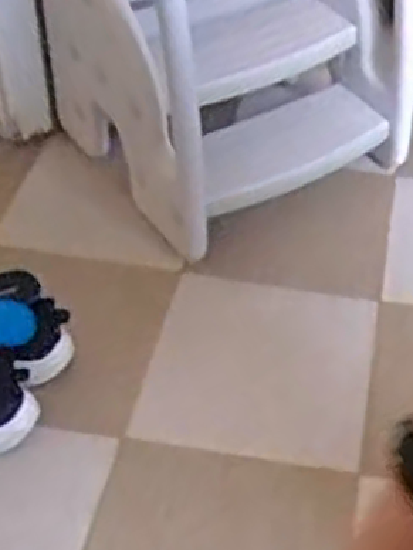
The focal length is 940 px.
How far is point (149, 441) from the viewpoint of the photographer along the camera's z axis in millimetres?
1203

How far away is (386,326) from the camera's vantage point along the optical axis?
1.329 metres

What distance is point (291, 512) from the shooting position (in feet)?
3.667

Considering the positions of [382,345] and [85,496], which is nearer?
[85,496]

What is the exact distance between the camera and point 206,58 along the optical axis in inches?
53.83

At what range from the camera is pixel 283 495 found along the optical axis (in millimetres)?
1132

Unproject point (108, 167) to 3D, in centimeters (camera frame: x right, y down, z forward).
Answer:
(-15.7, -17.5, 154.7)

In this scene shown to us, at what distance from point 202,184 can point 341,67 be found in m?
0.362

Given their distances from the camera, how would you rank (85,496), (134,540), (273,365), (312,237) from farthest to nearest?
(312,237), (273,365), (85,496), (134,540)

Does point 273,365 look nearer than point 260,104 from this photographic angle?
Yes

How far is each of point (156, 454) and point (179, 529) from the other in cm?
10.8

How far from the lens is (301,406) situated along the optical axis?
1267 mm

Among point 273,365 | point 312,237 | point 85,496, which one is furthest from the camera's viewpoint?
point 312,237

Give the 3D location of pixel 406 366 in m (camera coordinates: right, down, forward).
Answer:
(0.268, 0.123, 1.243)

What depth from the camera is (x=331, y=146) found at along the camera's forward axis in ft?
4.897

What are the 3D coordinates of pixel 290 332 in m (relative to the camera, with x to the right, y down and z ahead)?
(0.120, 0.082, 1.338)

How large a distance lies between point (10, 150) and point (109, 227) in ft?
0.891

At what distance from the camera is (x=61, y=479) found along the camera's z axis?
1.188m

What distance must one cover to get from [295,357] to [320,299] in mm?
110

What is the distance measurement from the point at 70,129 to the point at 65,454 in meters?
0.552

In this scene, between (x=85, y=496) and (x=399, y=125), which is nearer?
(x=85, y=496)

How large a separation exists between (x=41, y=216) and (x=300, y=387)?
487mm

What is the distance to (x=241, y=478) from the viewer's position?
114.2cm
